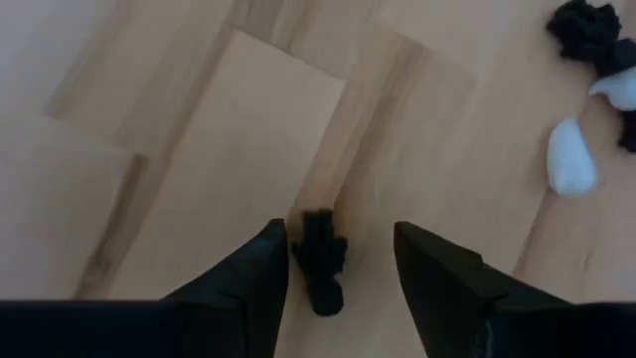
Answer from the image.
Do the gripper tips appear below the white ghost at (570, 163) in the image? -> yes
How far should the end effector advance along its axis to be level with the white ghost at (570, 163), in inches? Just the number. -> 0.8
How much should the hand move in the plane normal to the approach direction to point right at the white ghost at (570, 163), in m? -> 0.085 to the right, 0.020 up
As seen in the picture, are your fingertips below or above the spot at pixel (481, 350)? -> above
